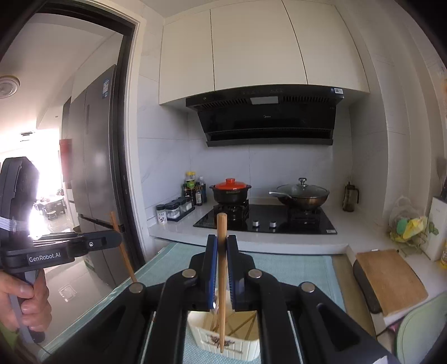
**Question:** depth of the fridge at (92,179)
Measure in centimetres. No need to be exact. Spell it out.
**Answer:** ninety-six centimetres

**Question:** The hob at (265,218) is how far from the camera in centimetres? No need to be exact. Spell it out.
**Answer:** ninety-five centimetres

**Question:** Estimate depth: the point at (73,219). Measure in centimetres. No need to be exact. Spell it out.
**Answer:** one hundred eighty-seven centimetres

**Question:** How do the point at (198,183) and the red-lidded pot at (230,190) compare, which is closer to the camera?
**Answer:** the red-lidded pot at (230,190)

**Question:** Estimate how far the hob at (265,218) lies from the point at (198,183) in the physical scene. Measure in centimetres. No need to be exact. Spell it out.
**Answer:** fifty-seven centimetres

